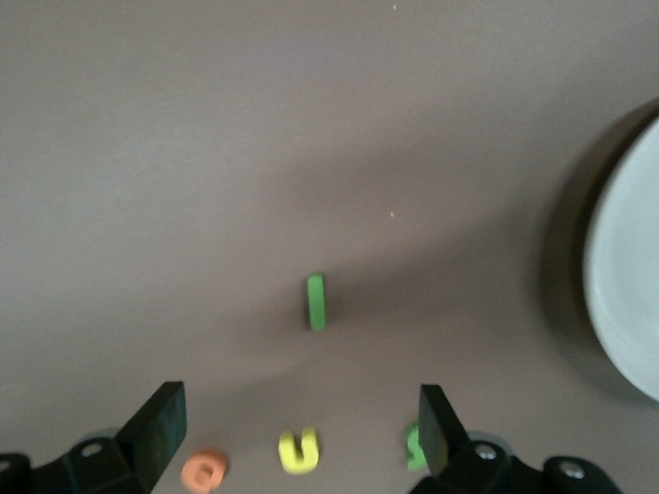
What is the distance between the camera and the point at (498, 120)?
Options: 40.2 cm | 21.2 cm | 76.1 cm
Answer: 21.2 cm
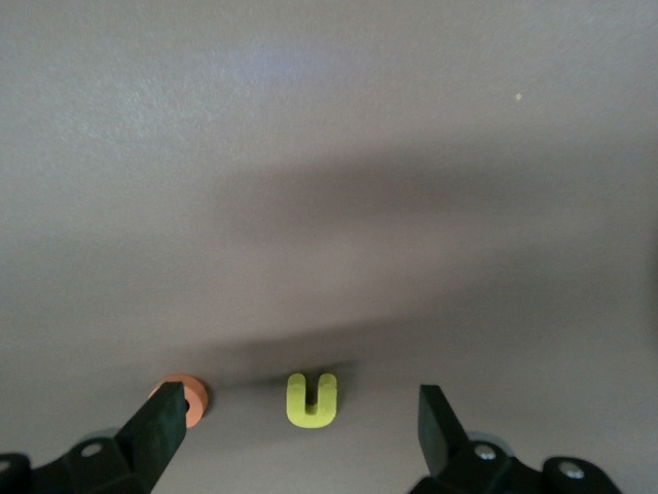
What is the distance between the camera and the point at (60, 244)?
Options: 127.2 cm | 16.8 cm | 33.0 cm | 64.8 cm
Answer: 16.8 cm
